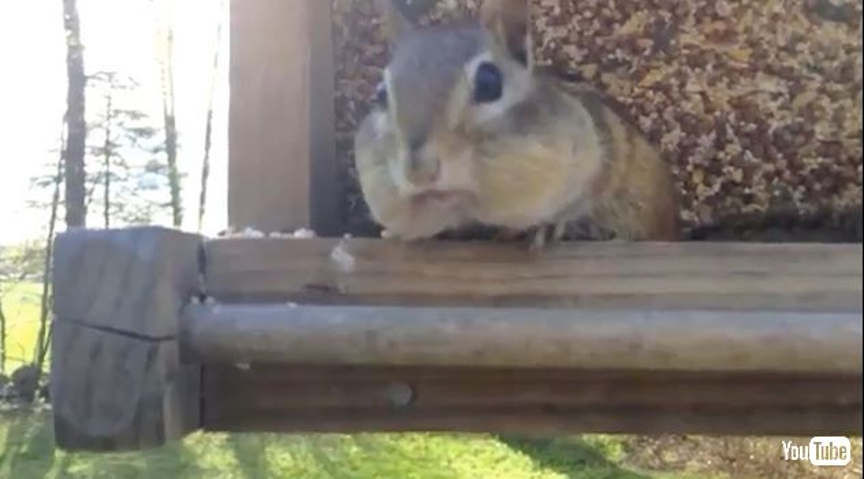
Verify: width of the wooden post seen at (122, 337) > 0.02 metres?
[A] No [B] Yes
B
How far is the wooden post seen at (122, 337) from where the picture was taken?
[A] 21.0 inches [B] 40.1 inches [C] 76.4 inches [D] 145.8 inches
A
